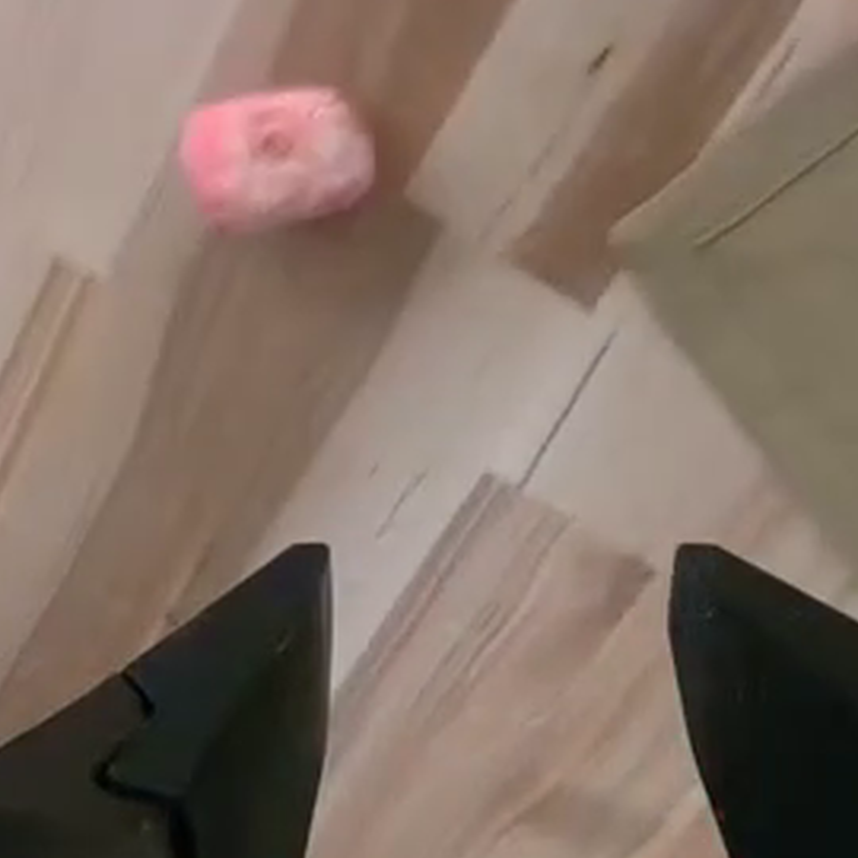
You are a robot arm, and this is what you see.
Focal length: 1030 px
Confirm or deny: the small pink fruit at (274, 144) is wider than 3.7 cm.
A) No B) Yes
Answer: A)
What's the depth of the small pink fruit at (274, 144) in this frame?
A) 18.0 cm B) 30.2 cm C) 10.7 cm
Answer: A)
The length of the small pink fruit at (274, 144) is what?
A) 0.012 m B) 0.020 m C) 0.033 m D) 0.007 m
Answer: C)
